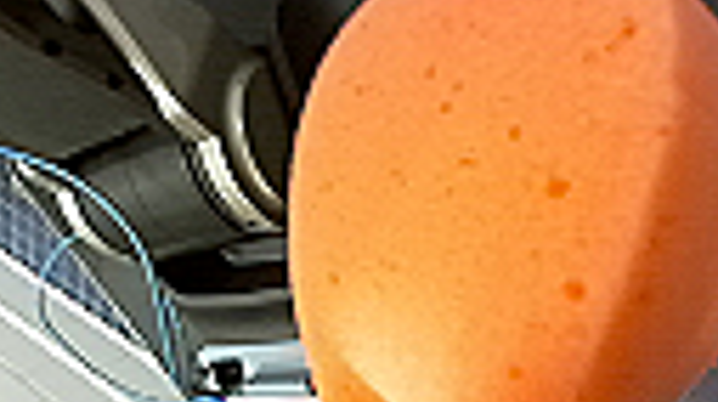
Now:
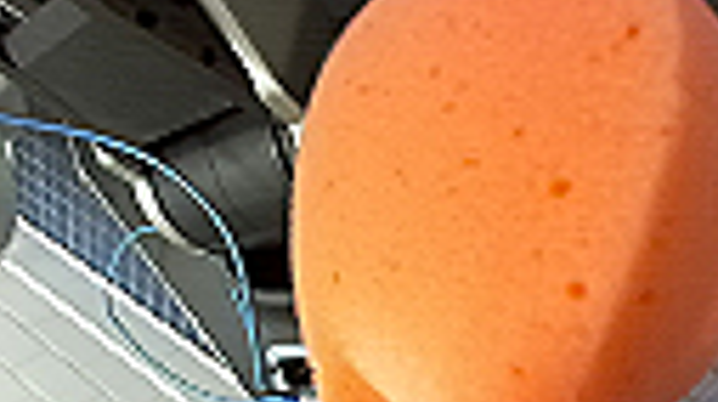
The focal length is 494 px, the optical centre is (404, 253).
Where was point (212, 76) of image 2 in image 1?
[118, 98]
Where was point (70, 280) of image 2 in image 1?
[14, 286]
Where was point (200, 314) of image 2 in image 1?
[132, 314]
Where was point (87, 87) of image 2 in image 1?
[0, 103]
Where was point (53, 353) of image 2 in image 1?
out of view
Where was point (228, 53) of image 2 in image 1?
[133, 77]
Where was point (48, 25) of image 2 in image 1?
out of view
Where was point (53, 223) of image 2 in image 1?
out of view
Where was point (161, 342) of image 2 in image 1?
[109, 348]
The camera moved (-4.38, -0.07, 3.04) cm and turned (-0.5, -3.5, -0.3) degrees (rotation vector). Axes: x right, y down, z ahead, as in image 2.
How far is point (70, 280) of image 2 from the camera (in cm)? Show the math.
In image 1: (14, 286)
Lens distortion: small
Corrected for the turn = (14, 286) rotated by (0.5, 3.5, 0.3) degrees = (61, 278)
Disparity in x = 61 - 70 = -9 px, too small to triangulate
Estimated depth: about 114.9 cm
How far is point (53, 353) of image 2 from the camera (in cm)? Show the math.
In image 1: out of view, so can't triangulate
Estimated depth: about 103.1 cm
